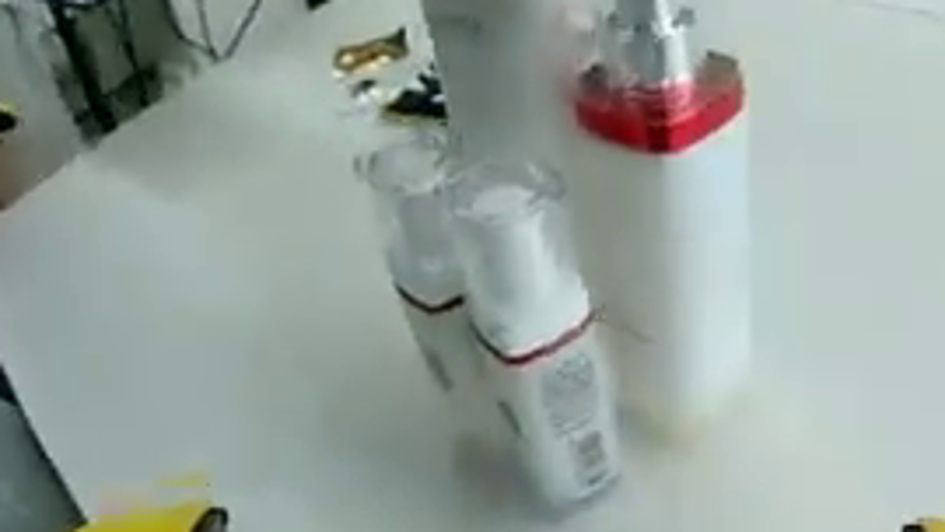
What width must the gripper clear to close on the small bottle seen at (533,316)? Approx. 2.9 centimetres
